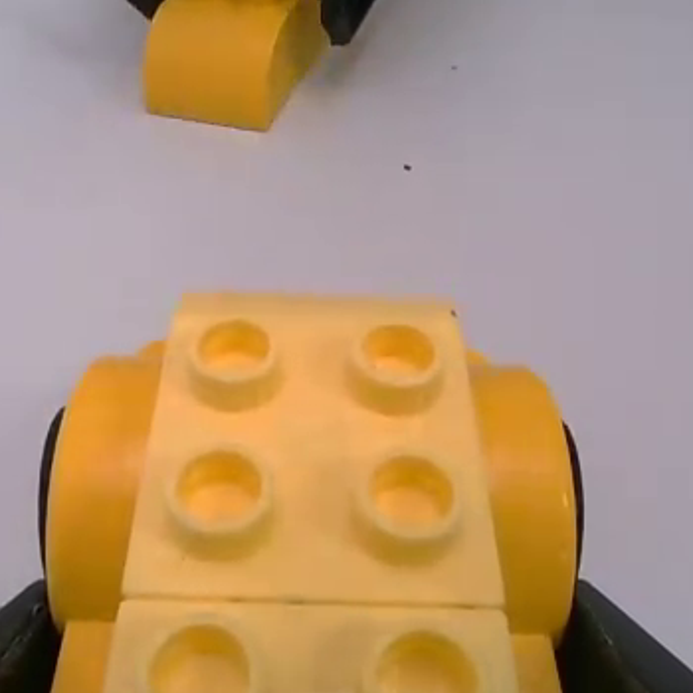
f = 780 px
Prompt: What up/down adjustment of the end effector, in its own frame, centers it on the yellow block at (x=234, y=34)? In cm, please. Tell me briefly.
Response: Move 6.0 centimetres up.

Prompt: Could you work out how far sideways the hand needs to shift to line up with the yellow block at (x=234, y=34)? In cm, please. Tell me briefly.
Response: Estimate: 1.4 centimetres to the left.

